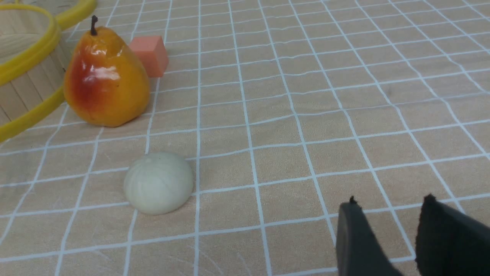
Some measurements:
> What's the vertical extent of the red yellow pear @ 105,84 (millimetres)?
85
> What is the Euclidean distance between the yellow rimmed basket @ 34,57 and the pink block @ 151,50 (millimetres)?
116
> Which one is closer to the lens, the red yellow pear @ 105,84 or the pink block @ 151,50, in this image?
red yellow pear
